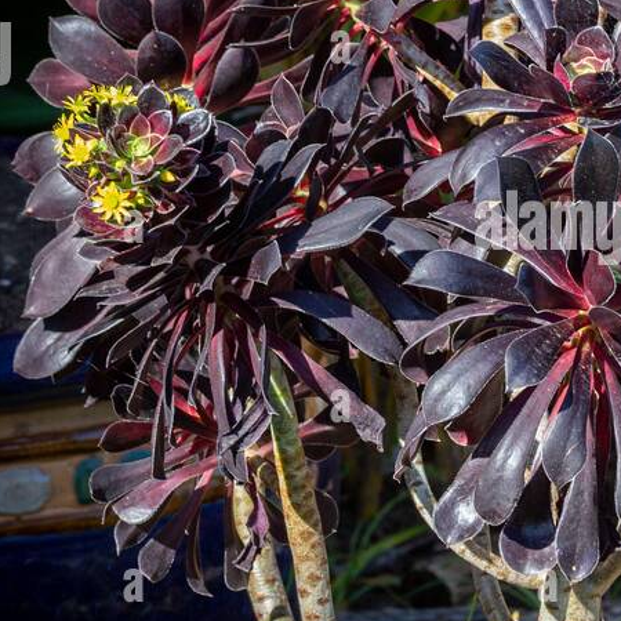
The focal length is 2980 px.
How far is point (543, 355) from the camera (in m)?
1.42
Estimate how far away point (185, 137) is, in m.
1.46
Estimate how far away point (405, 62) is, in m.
1.61
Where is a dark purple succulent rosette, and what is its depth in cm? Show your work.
Pixel: (227, 305)
Endpoints: (95, 493), (380, 116)
Size in the image = sqrt((380 - 95)**2 + (493 - 116)**2) = 473 px
Physical size ~ 23.9 cm
Depth = focal length * physical size / size in the image = 2980 * 23.9 / 473 = 150.6 cm
